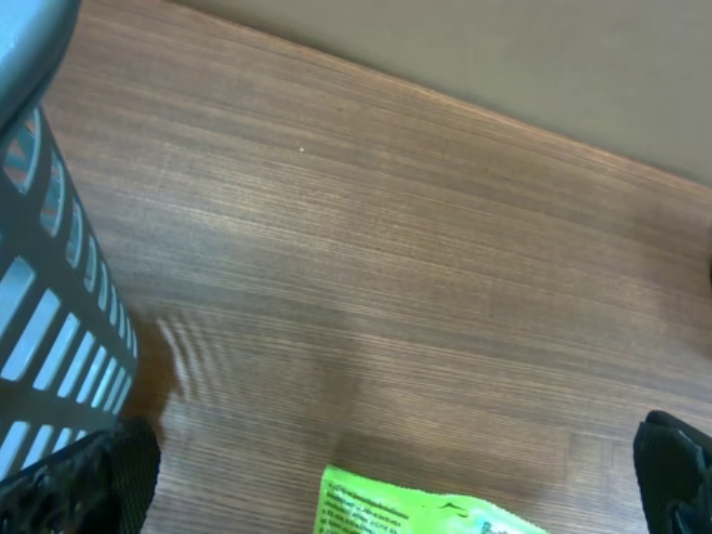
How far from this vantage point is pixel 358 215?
1.278ft

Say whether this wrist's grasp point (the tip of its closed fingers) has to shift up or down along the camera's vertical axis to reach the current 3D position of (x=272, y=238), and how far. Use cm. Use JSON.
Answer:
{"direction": "up", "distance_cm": 5.6}

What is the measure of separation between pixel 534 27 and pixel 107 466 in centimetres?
40.8

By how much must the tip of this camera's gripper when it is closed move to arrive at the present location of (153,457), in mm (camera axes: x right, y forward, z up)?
(-48, 4, -4)

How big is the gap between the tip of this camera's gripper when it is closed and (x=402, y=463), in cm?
25.0

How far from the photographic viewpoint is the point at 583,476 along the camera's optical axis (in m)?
0.336

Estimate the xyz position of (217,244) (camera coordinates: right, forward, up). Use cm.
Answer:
(-10.0, 36.3, 1.7)

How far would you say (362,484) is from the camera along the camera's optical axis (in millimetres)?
303

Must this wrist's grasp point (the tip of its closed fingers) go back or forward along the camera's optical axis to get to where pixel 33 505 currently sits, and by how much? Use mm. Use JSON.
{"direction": "back", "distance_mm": 26}

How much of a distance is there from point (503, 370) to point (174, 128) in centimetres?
32.0

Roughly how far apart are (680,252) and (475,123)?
0.229 meters

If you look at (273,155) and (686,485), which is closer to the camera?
(686,485)

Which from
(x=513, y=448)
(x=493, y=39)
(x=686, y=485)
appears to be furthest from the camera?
(x=493, y=39)

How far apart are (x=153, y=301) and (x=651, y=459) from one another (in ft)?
1.052

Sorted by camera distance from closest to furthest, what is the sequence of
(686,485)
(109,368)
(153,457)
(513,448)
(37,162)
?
(686,485)
(153,457)
(37,162)
(109,368)
(513,448)

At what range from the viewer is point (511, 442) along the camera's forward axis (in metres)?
0.338

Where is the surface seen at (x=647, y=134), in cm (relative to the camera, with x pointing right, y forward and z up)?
(27.8, 43.4, 12.7)

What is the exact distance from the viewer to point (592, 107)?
0.424 meters

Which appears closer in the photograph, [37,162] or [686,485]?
[686,485]

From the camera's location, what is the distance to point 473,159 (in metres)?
0.430

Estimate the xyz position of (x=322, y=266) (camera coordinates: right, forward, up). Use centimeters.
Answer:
(-2.4, 36.9, 0.1)

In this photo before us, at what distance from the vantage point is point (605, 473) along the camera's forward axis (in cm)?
33.9

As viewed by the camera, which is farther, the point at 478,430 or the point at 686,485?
the point at 478,430

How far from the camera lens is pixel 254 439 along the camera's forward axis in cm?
31.7

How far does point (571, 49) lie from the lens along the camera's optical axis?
0.379 meters

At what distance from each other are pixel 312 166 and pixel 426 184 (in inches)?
3.83

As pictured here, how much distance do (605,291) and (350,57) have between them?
1.026 ft
